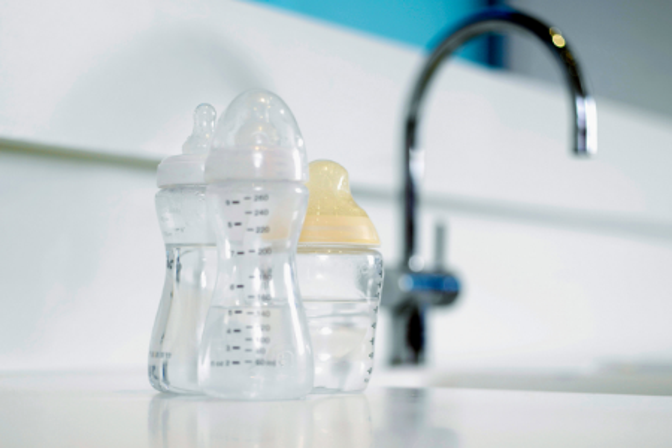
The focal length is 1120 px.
I need the length of the baby bottle at x=256, y=254. [cm] Tell me briefly.
Approximately 19.3 cm.
I'd like the distance from the camera to the baby bottle at x=256, y=254. [cm] Tell me briefly.
About 70.8 cm from the camera.
